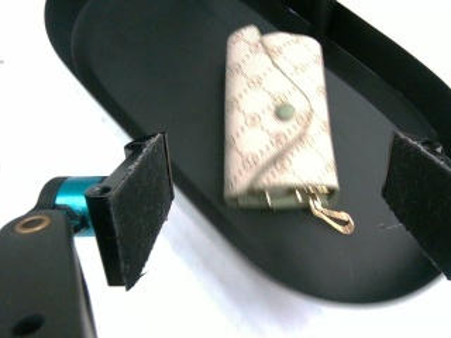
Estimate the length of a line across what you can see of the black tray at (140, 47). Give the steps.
Real size ≈ 15.3 cm
Edges: (186, 194), (361, 19)
Size in pixels = √((361 - 186)² + (194 - 19)²) = 247 px
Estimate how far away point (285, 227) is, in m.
0.172
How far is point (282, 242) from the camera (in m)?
0.169
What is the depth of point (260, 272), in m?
0.164
